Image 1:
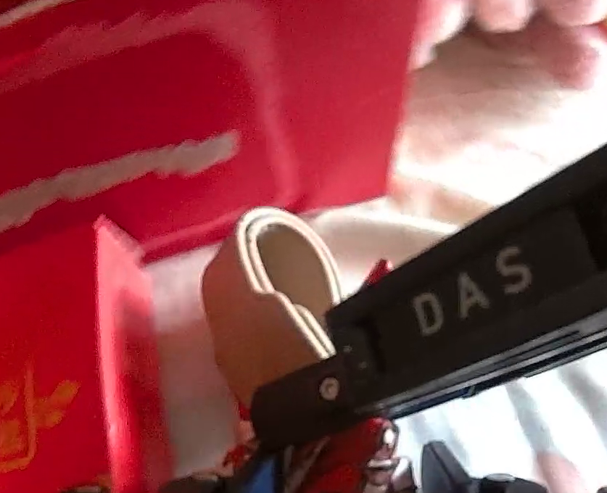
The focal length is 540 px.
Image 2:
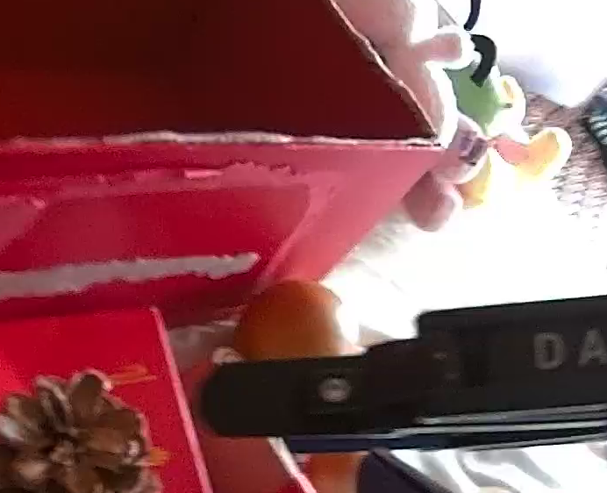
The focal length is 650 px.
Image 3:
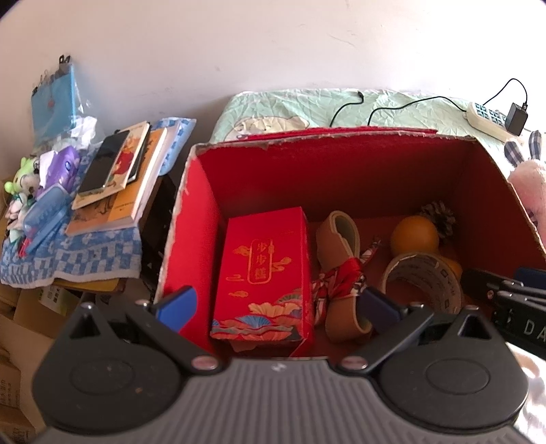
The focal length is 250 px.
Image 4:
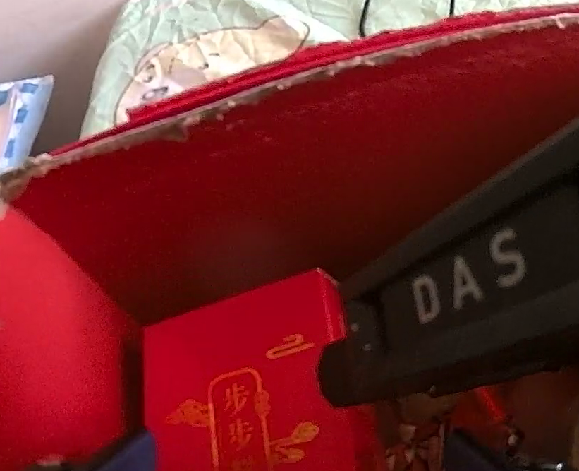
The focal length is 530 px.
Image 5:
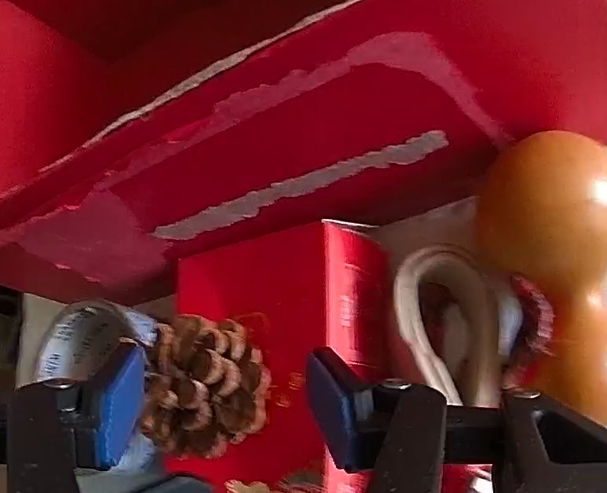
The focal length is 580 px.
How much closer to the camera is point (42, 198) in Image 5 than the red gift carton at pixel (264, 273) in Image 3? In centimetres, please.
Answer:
3.0
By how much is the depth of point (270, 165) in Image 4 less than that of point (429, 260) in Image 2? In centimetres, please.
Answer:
34.5
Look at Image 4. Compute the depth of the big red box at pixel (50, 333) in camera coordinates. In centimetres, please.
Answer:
16.0
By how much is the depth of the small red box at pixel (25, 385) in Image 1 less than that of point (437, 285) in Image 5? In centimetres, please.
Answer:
6.6
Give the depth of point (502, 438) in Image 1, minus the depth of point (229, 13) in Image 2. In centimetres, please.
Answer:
-19.7
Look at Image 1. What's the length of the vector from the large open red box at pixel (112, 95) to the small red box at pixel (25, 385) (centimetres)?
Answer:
8.8
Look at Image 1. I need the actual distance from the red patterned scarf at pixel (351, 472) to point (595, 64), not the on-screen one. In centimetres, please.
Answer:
24.3
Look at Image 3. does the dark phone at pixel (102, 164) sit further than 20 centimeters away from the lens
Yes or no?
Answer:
yes
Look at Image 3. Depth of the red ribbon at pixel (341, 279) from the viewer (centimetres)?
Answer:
22.6
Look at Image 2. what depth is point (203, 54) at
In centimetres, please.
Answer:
38.9
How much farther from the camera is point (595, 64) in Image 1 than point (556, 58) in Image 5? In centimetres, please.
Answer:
8.4
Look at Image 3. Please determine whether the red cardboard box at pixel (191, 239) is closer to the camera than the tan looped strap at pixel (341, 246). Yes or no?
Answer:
yes
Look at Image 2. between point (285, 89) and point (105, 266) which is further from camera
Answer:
point (285, 89)
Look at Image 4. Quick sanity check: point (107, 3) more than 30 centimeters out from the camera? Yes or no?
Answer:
yes
